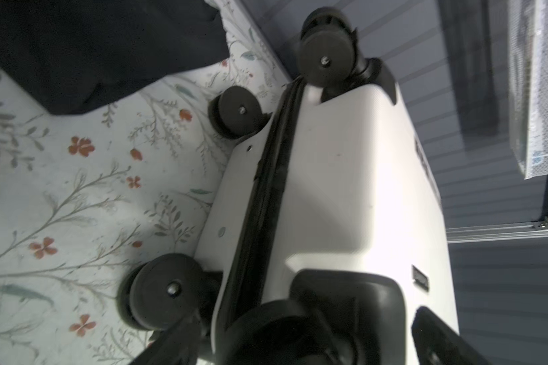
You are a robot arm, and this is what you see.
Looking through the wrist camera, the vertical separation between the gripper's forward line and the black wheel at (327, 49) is 10.6 centimeters up.
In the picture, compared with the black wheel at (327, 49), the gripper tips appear lower.
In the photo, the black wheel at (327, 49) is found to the right of the gripper.
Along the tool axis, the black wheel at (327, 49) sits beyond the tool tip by 19.7 centimeters.
